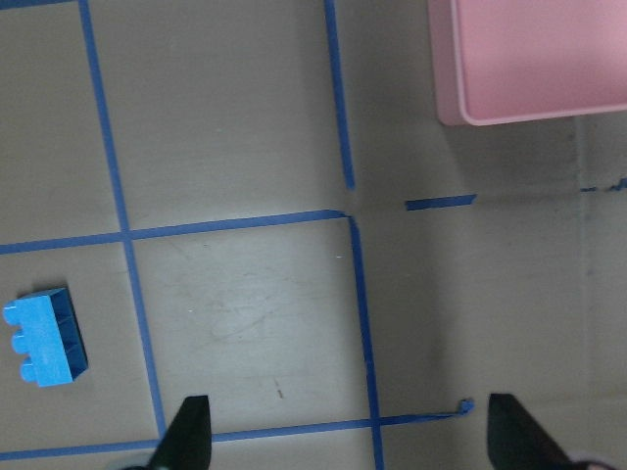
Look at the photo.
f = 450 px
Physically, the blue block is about 4 in in length.
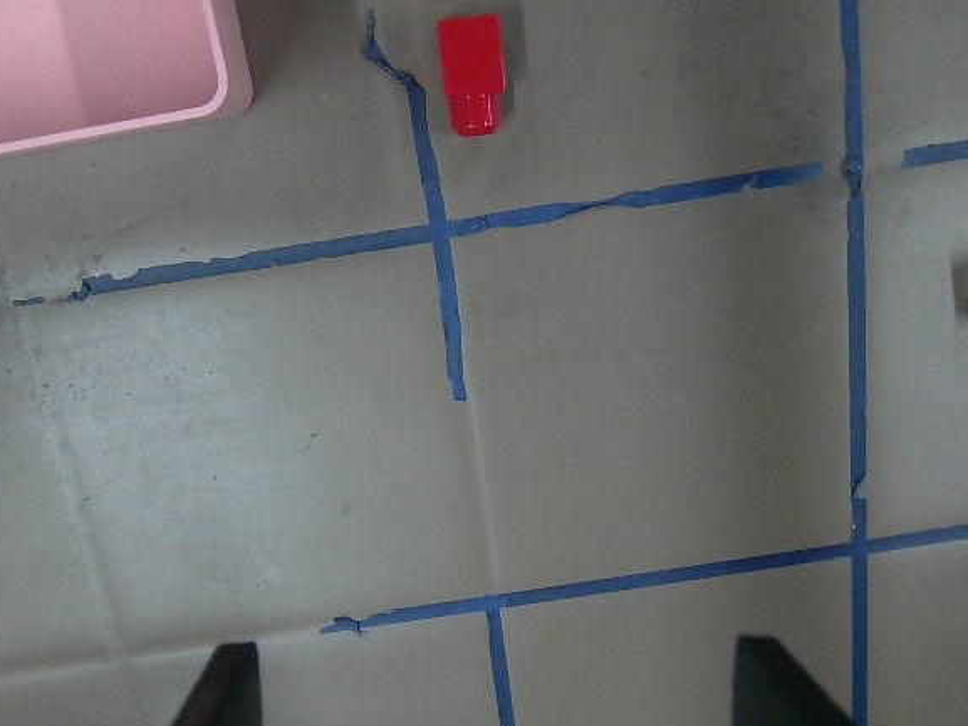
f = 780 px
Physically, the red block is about 2 in in length.
